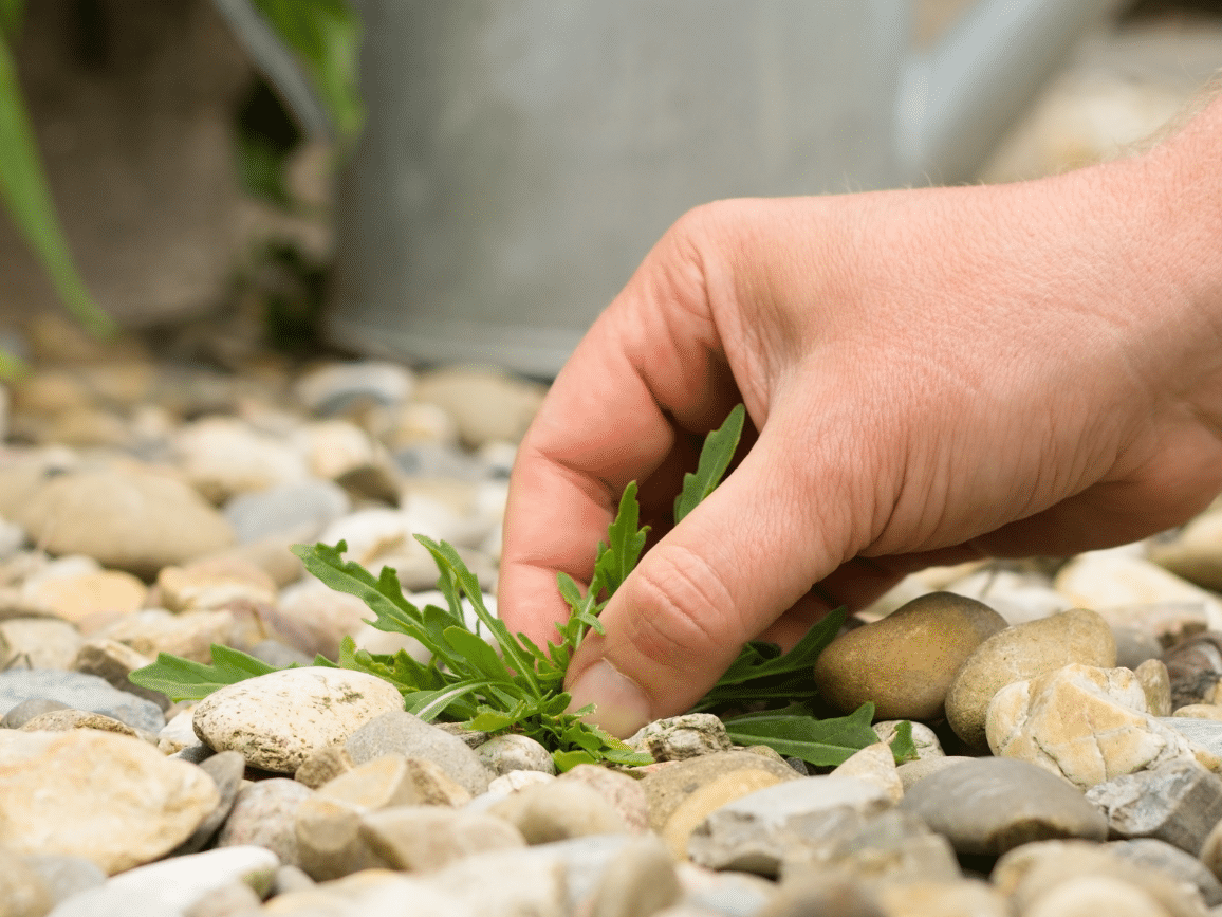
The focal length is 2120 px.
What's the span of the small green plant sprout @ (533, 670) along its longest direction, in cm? 14.0cm.
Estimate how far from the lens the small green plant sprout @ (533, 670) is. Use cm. 38.0cm.
